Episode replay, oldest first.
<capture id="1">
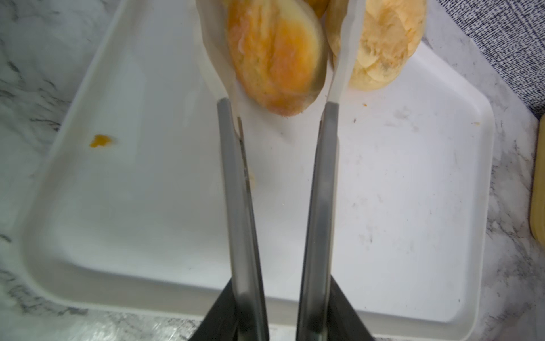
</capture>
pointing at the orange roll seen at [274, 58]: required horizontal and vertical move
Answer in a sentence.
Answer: Shift 0.1 inches to the left and 3.7 inches up.
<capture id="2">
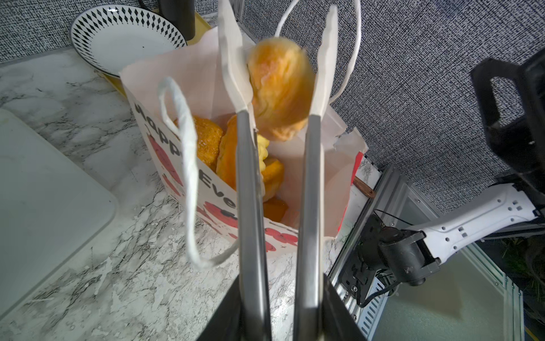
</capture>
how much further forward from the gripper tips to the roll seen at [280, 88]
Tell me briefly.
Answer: 2.3 inches more.
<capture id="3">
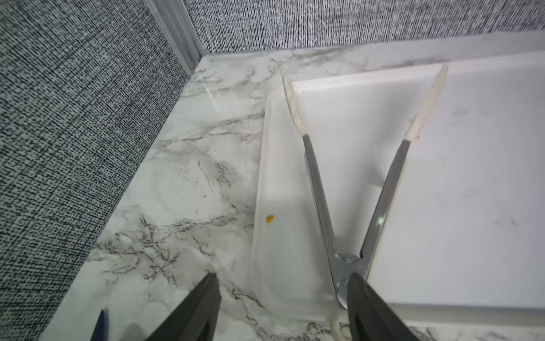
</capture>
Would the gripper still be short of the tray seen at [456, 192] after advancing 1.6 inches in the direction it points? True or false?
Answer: True
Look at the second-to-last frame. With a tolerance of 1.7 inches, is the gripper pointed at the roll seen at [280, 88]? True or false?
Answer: False
